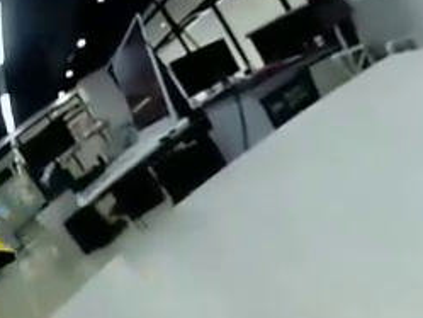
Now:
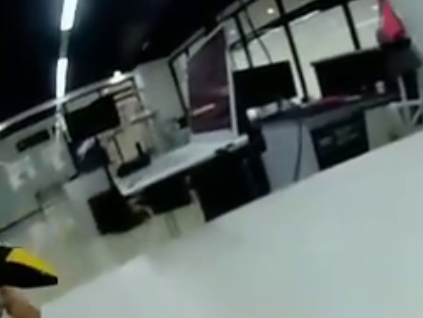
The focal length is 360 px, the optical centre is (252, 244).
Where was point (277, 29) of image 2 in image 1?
[206, 11]
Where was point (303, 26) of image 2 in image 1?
[230, 2]
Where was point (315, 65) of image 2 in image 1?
[250, 36]
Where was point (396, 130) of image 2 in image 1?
[344, 78]
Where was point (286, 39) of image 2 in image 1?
[216, 19]
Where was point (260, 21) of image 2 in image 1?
[187, 7]
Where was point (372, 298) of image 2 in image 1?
[339, 237]
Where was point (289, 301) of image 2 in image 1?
[259, 262]
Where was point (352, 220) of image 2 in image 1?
[308, 170]
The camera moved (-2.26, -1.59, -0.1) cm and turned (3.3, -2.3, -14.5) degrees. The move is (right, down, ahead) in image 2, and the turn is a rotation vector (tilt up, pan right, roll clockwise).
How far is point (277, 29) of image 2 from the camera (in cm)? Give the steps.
In image 1: (206, 11)
Lens distortion: too large to triangulate
Estimated depth ≈ 386.6 cm
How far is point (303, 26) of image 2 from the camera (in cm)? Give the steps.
In image 1: (230, 2)
Lens distortion: too large to triangulate
Estimated depth ≈ 356.0 cm
